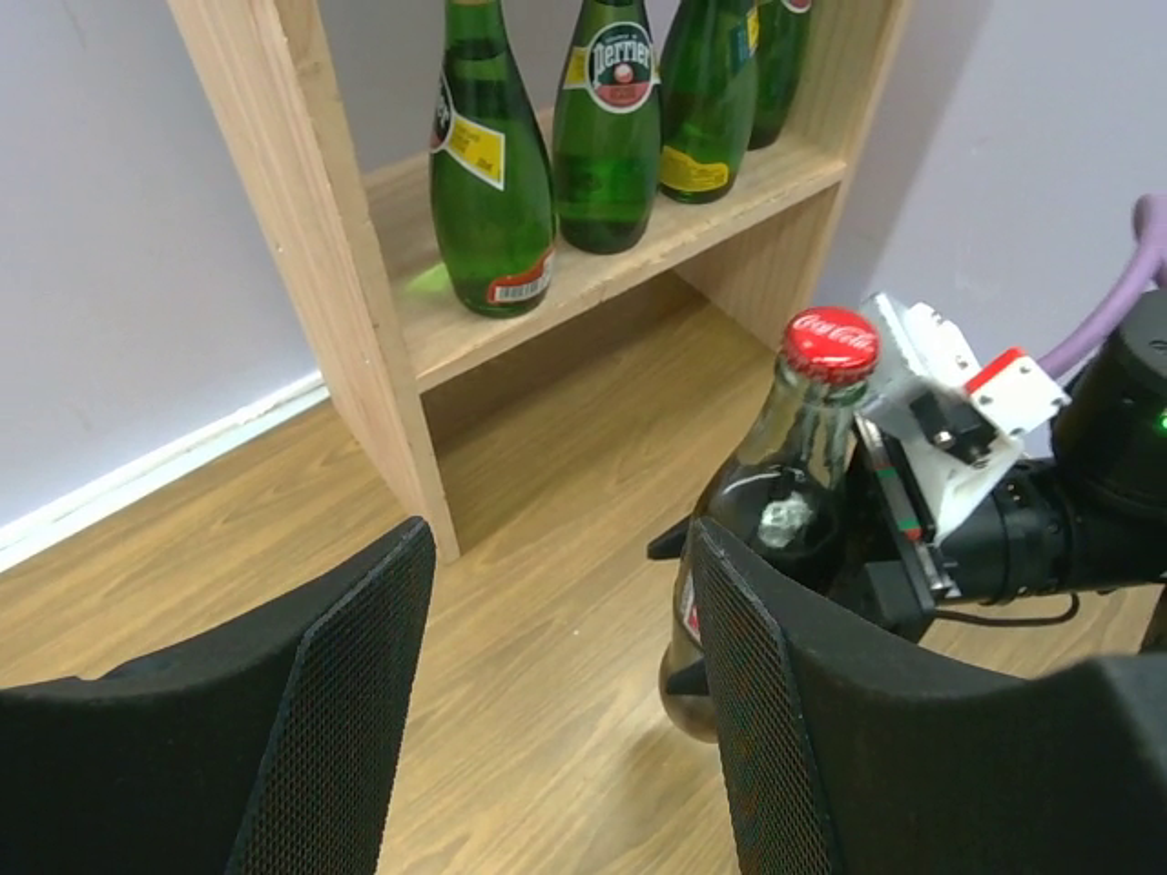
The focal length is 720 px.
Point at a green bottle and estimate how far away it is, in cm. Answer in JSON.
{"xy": [606, 144], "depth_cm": 40.8}
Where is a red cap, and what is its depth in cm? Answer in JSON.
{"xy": [832, 345], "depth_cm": 19.7}
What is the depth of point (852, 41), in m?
0.487
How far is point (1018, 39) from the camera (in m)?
0.531
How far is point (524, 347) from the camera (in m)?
0.715
